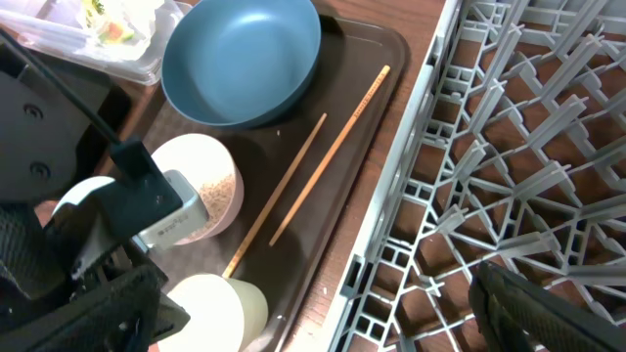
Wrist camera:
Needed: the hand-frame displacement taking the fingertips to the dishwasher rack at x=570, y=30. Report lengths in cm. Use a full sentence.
For the tool tip to get to the dishwasher rack at x=570, y=30, move it 24.3 cm to the right, 7.1 cm up and 25.5 cm forward.
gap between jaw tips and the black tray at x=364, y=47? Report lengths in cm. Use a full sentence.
Measured at the fingertips, my distance to the black tray at x=364, y=47 is 35.3 cm.
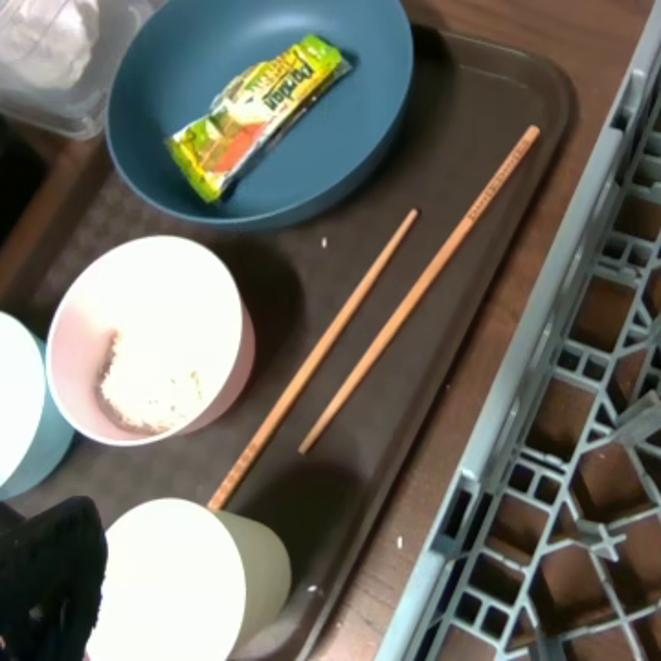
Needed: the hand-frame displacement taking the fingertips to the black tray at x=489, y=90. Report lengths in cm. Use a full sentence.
For the tool tip to get to the black tray at x=489, y=90, move it 6.4 cm to the right, 5.1 cm up and 34.3 cm forward.
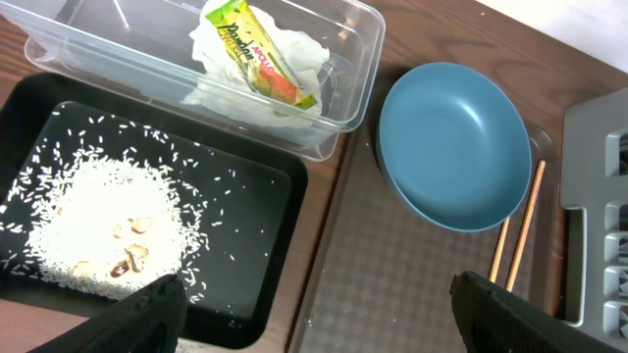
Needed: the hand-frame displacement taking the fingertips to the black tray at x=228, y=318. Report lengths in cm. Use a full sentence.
For the tool tip to get to the black tray at x=228, y=318, move it 8.7 cm to the left, 19.1 cm down and 14.9 cm forward.
